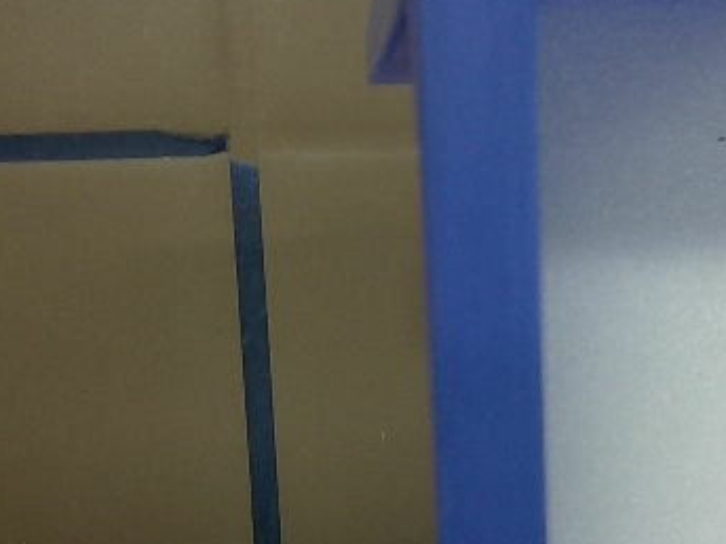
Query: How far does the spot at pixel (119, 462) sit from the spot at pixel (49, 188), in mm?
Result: Roughly 104 mm in a straight line.
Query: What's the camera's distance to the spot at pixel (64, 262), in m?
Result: Somewhere near 0.366 m.
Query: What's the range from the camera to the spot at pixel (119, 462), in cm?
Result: Somewhere near 37.1 cm.
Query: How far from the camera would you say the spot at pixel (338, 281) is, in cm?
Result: Maybe 35.5 cm.
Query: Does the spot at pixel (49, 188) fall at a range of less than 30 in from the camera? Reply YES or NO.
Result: YES.
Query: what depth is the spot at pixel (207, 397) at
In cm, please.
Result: The spot at pixel (207, 397) sits about 36.5 cm away.
